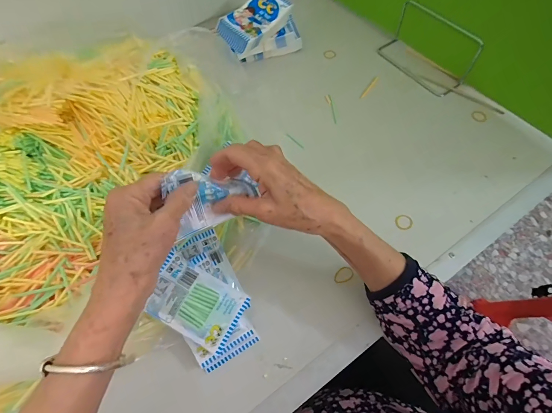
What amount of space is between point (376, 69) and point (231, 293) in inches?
17.27

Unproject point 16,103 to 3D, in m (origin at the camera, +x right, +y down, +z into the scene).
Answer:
(-0.353, -0.140, 0.413)

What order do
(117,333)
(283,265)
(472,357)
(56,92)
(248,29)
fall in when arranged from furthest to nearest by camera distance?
(248,29), (56,92), (283,265), (472,357), (117,333)

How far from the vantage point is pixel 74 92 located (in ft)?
1.451

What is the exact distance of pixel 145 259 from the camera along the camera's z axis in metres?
0.225

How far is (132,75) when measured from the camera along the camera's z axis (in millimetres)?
461

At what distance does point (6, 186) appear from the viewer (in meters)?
0.398

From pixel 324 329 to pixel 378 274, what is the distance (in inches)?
4.09

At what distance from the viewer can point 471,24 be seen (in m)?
0.461

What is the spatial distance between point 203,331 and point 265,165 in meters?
0.187

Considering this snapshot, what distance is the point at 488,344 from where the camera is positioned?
275mm

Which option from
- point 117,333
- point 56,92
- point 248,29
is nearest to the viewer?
point 117,333

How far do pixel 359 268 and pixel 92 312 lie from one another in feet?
0.754

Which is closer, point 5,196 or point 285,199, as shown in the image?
point 285,199

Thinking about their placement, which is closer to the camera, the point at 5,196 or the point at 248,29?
the point at 5,196

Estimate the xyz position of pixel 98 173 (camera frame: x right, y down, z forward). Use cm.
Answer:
(-24.0, -4.4, 41.1)

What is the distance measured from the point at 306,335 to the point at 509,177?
365 millimetres

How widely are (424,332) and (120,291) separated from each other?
0.272m

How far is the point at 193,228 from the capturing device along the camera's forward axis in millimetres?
307

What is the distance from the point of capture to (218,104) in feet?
1.508

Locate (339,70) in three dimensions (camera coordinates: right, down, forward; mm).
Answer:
(111, -239, 533)

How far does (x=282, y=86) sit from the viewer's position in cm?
50.5

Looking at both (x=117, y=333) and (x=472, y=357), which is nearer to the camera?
(x=117, y=333)
